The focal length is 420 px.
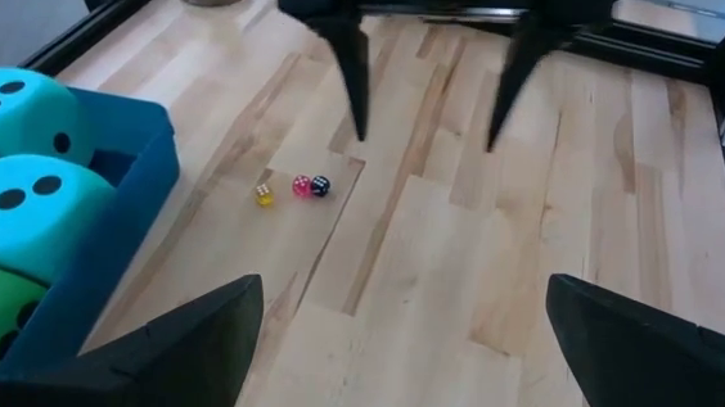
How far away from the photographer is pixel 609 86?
0.512m

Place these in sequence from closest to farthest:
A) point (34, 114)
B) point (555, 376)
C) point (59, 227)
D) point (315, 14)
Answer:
1. point (315, 14)
2. point (59, 227)
3. point (555, 376)
4. point (34, 114)

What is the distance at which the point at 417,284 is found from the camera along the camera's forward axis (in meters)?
0.340

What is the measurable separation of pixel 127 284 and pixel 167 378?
30.7 cm

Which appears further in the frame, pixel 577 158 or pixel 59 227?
pixel 577 158

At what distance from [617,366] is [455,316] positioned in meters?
0.254

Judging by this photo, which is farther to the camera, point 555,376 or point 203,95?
point 203,95

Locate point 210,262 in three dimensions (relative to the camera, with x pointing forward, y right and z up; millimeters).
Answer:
(343, -125, -49)

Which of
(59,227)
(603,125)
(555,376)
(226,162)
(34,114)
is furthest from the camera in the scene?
(603,125)

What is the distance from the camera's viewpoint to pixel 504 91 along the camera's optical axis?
0.817 ft

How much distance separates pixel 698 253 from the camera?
1.221ft

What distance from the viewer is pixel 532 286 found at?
343mm

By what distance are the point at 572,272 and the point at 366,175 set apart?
20.4 centimetres

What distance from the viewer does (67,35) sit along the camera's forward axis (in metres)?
0.477

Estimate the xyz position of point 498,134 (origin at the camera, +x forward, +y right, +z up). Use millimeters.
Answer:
(262, 85, 44)

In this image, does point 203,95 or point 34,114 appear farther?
point 203,95

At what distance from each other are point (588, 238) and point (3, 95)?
1.628ft

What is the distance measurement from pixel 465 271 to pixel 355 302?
98 millimetres

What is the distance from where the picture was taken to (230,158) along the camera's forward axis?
41.0cm

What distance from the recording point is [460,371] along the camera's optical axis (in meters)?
0.301

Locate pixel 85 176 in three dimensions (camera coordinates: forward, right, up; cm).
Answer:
(29.0, -19.2, 1.9)

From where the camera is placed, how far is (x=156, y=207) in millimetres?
361

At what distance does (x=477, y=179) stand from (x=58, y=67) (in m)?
0.471
